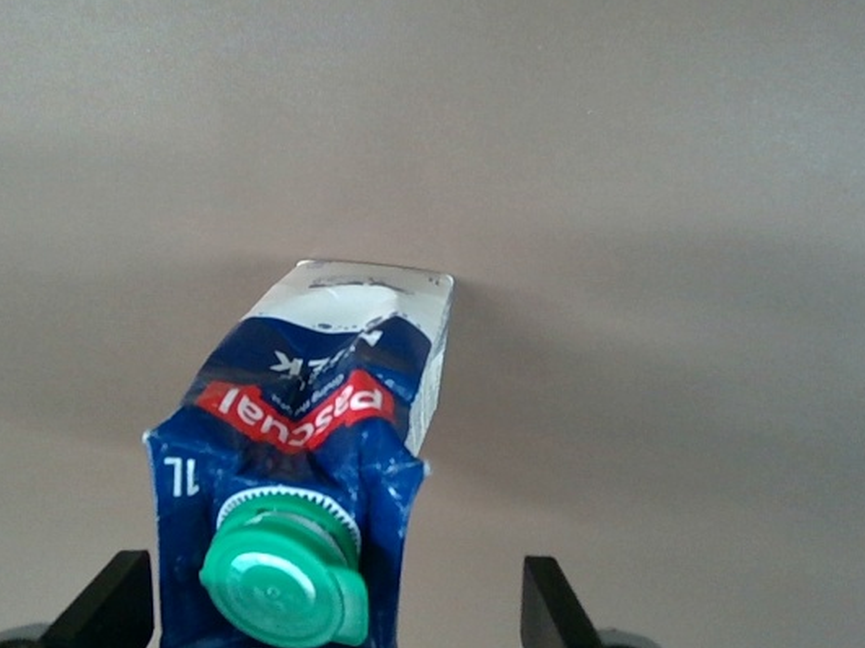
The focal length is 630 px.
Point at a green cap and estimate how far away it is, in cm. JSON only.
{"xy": [277, 573], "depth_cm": 11.9}
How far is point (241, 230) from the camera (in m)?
0.300
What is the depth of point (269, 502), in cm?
12.5
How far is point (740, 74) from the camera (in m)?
0.258
